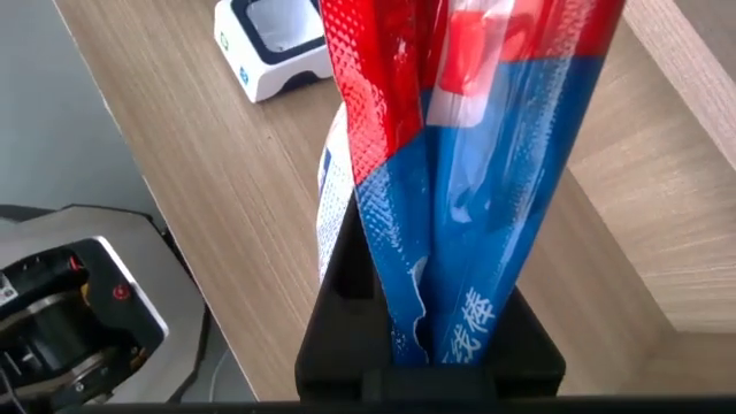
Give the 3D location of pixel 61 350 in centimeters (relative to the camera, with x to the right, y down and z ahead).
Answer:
(-58.6, 27.9, 71.4)

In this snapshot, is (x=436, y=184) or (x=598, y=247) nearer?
(x=436, y=184)

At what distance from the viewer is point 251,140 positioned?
392mm

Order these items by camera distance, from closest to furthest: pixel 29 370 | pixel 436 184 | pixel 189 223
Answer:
1. pixel 436 184
2. pixel 189 223
3. pixel 29 370

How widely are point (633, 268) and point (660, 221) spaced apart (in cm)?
7.0

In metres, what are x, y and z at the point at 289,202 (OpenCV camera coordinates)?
(-0.081, -0.002, 0.389)

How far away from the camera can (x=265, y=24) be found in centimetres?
37.1

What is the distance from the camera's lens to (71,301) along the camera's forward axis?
2.423 ft

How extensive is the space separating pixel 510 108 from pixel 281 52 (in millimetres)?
362

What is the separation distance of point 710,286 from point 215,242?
489mm

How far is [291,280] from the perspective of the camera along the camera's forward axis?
14.55 inches

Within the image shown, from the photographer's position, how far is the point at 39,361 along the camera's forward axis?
70.2 cm

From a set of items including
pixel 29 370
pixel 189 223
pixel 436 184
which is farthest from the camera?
pixel 29 370

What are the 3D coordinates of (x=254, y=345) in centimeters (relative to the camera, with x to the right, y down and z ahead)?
(-10.3, 12.9, 34.4)

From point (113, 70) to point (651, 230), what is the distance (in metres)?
0.576

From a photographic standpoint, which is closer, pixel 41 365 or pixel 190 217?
pixel 190 217

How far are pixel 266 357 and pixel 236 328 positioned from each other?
38 mm

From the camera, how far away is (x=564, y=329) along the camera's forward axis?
447 mm

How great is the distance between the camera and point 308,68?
40.0 centimetres

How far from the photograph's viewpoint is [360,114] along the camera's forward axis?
6.1 cm

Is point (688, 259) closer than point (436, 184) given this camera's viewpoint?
No

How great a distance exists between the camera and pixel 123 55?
367 mm

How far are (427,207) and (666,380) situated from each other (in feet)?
1.450
